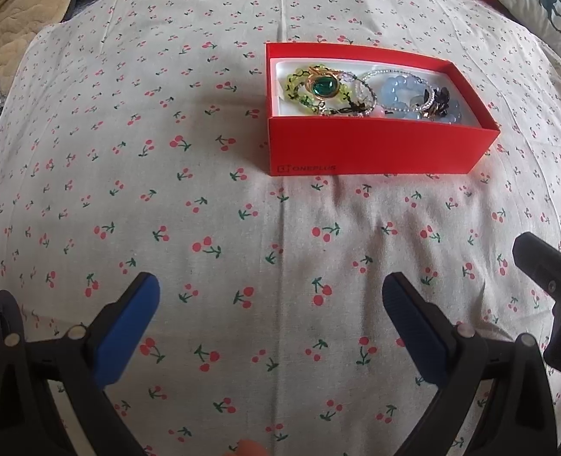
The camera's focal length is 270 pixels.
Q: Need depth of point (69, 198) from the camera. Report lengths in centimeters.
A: Approximately 17.4 centimeters.
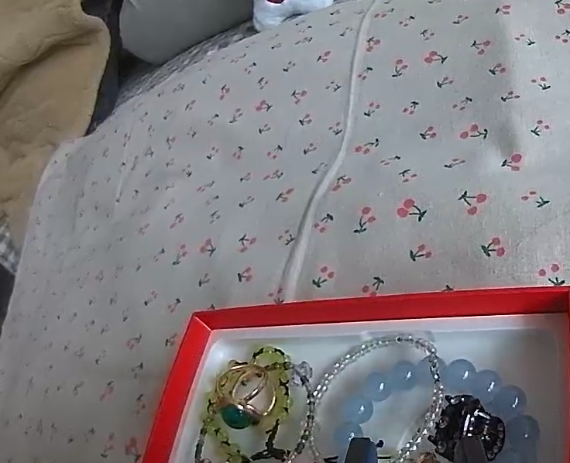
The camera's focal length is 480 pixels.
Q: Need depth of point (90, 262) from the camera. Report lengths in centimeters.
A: Approximately 48.0 centimeters.
